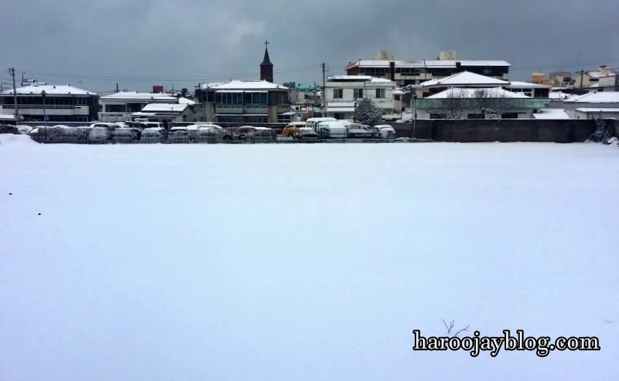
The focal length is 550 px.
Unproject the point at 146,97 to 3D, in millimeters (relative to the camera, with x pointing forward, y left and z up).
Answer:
(56094, 16790, 9614)

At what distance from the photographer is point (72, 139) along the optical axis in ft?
110

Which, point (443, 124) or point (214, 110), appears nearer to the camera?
point (443, 124)

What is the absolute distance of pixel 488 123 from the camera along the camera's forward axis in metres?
33.0

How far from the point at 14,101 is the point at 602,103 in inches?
2106

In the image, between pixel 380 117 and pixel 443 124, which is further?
pixel 380 117

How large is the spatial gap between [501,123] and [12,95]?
44.5 metres

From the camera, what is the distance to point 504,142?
1296 inches

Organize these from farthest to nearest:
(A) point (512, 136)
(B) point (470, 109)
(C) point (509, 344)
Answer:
(B) point (470, 109), (A) point (512, 136), (C) point (509, 344)

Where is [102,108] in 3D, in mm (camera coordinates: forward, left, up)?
(57250, 21681, 8658)

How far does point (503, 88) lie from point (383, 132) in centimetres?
1712

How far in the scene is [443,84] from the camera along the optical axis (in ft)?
149

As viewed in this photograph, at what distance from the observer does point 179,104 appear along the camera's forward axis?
173ft

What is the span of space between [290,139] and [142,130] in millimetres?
9786

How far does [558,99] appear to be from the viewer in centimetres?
5484

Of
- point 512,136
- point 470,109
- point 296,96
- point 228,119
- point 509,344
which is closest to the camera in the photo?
point 509,344

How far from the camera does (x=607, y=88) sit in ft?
207

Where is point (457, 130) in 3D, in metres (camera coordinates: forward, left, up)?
(33.16, -8.96, 3.68)

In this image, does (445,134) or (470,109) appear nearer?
(445,134)

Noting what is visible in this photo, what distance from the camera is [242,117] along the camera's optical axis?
49.1 metres

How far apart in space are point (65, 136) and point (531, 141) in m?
28.4

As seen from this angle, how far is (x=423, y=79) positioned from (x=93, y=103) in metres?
37.2

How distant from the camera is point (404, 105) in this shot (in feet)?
181
